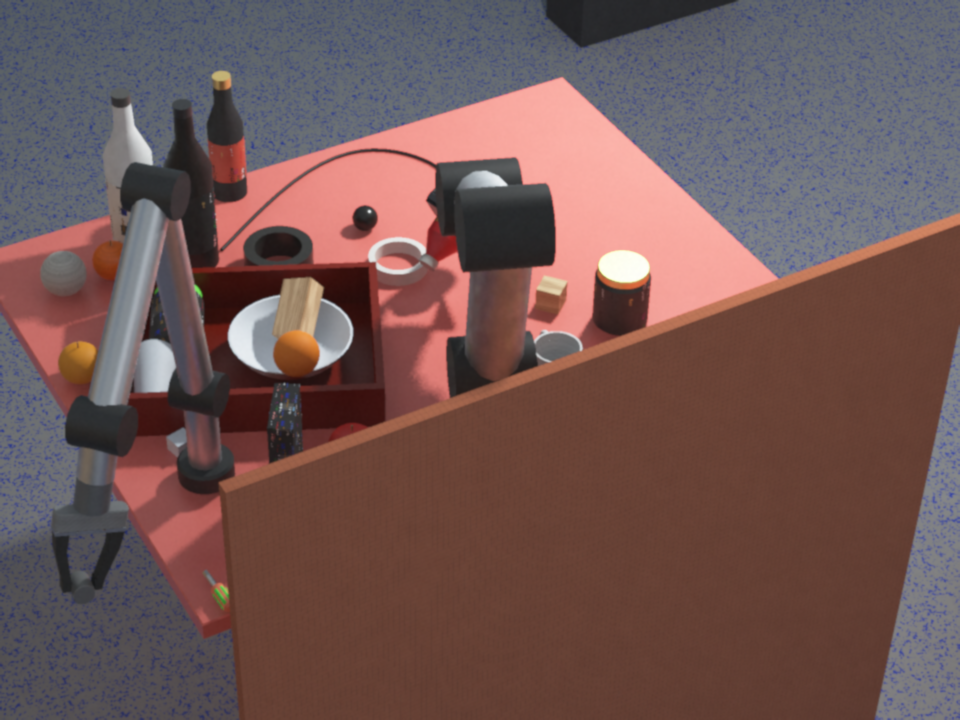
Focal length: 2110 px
Point (98, 198) vs point (791, 716): is the first one farther from the camera? Reply YES or NO. Answer: YES.
How far does point (378, 327) lie from the point of view of this shot (centimeters)? Reply in plain English. Answer: Maybe 317 cm.
How far off is the block near (297, 306) from the bottle near (201, 189) (centimeters)? Reply in plain English. Answer: About 25 cm apart.
How far is point (791, 716) away from point (397, 274) (centimeters)? Reply in plain English. Answer: I'd say 97 cm.
What depth does the camera see the bottle near (201, 189) at (centimeters)? Reply in plain English. Answer: Somewhere near 328 cm.
How far does the camera sit from the block near (297, 306) (centimeters)? Reply in plain English. Answer: 321 cm.
Is point (397, 274) nearer the camera than point (915, 266), or is it the reverse? Reply in plain English. Answer: Point (915, 266) is nearer the lens.
How far are point (497, 375) and point (378, 327) from each other (centimeters)? Reply in plain English. Answer: My estimate is 30 cm.
